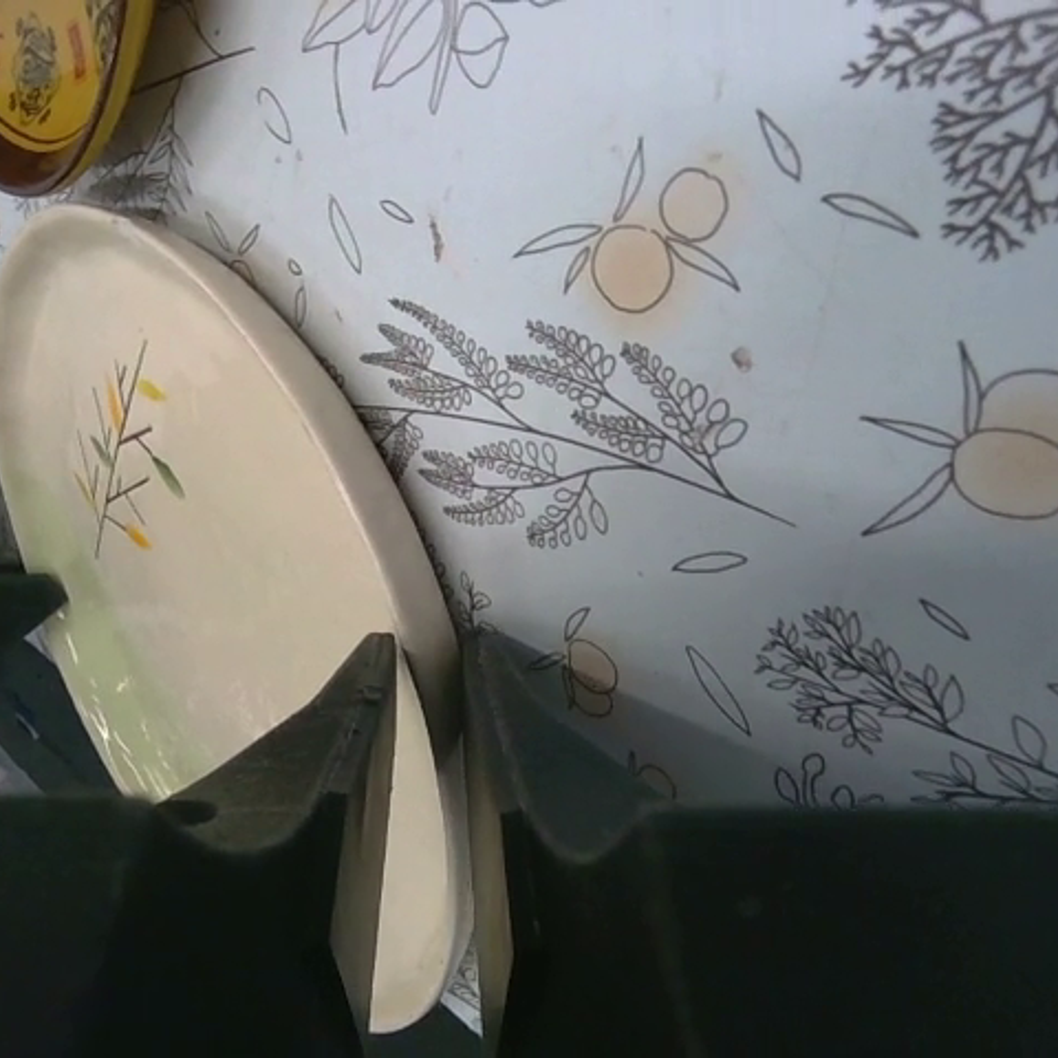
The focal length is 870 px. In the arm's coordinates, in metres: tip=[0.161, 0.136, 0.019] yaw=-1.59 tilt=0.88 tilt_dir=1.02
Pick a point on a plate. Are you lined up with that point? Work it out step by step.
Plate: at (201, 486)
Spot straight below the gripper: (427, 650)
Error right in the image ≈ -0.081 m
Error up in the image ≈ 0.004 m
Image right, in the arm's axes = (cos(yaw), sin(yaw)) = (cos(-1.59), sin(-1.59)) = (-0.019, -1.000)
Image up, in the arm's axes = (-sin(yaw), cos(yaw)) = (1.000, -0.019)
Move = error right * image right + error up * image up = -0.081 * (-0.019, -1.000) + 0.004 * (1.000, -0.019) = (0.006, 0.081) m
Target = tip + move = (0.161, 0.136) + (0.006, 0.081) = (0.167, 0.217) m
Distance to move = sqrt(0.006^2 + 0.081^2) = 0.081 m
Lined up (within 0.02 m)? 0.081 >= 0.02, so no
